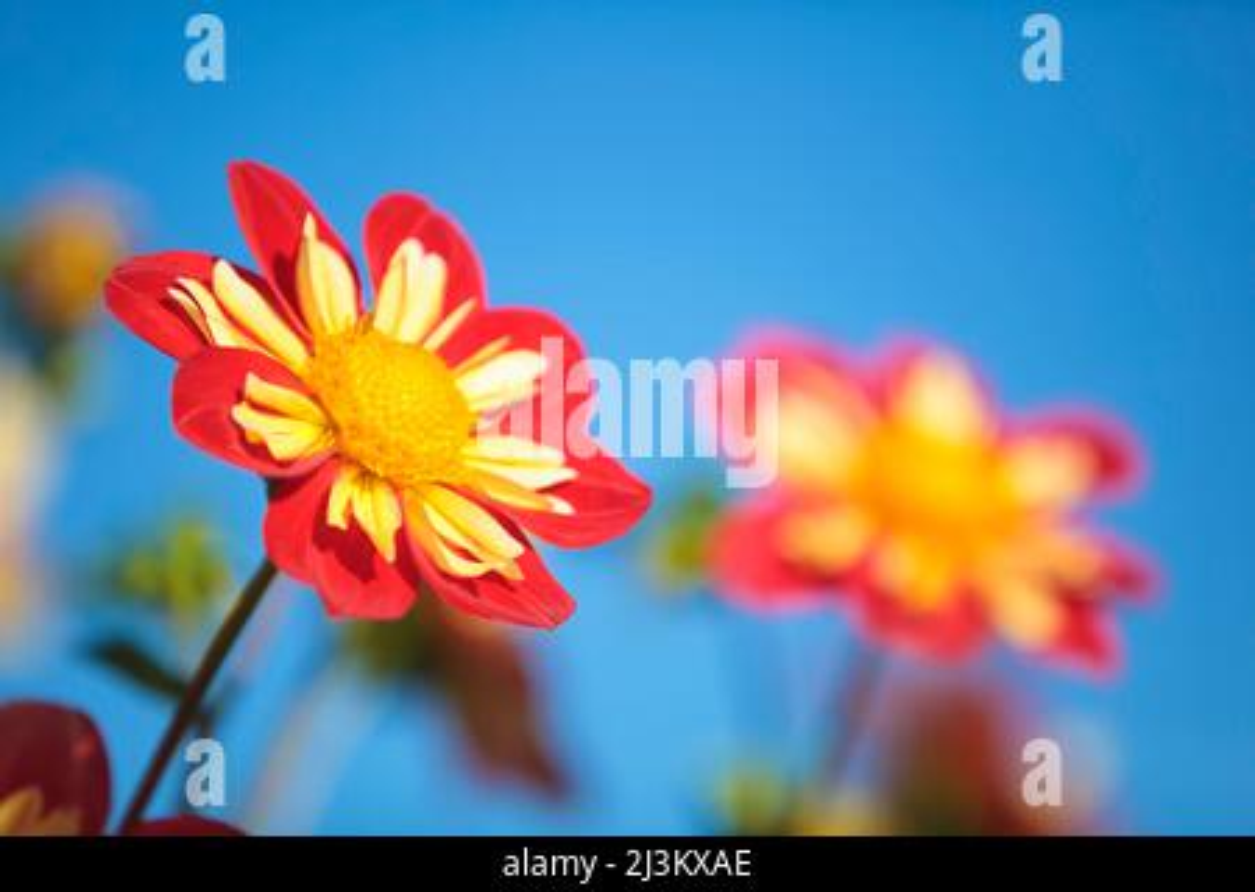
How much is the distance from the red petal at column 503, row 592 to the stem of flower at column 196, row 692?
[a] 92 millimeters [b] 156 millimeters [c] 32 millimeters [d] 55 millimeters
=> [d] 55 millimeters
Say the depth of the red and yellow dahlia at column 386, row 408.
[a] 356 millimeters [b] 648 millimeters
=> [a] 356 millimeters
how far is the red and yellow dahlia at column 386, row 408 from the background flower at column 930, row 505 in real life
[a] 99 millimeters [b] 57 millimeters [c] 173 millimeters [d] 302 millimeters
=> [a] 99 millimeters
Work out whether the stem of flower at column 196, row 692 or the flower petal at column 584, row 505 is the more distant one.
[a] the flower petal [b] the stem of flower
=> [a] the flower petal
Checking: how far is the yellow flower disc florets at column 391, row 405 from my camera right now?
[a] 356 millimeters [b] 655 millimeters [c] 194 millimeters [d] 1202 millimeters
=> [a] 356 millimeters
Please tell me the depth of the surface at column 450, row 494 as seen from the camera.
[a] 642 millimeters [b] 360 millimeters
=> [b] 360 millimeters
